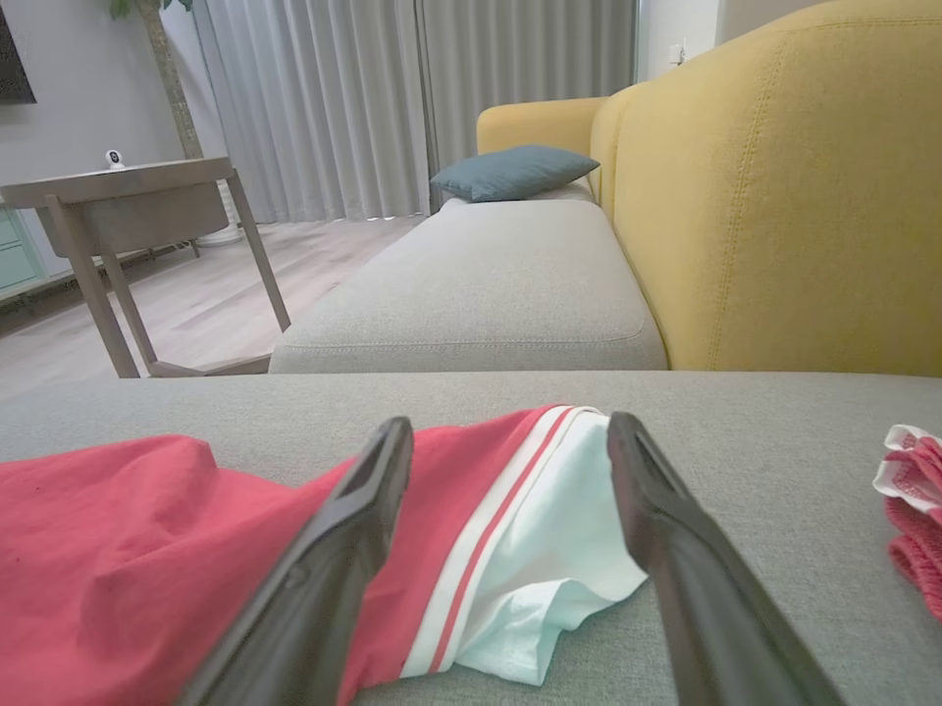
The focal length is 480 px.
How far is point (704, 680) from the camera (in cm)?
6.1
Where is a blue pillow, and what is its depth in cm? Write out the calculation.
Location: (526, 170)
Endpoints: (442, 190), (588, 157)
Apparent size = sqrt((588 - 442)^2 + (190 - 157)^2) = 150 px
Actual size ≈ 53.2 cm
Depth = focal length * actual size / apparent size = 480 * 53.2 / 150 = 170.2 cm
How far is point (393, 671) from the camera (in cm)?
19.5
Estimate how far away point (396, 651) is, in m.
0.195
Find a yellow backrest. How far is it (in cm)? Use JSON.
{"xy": [822, 175], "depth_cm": 43.9}
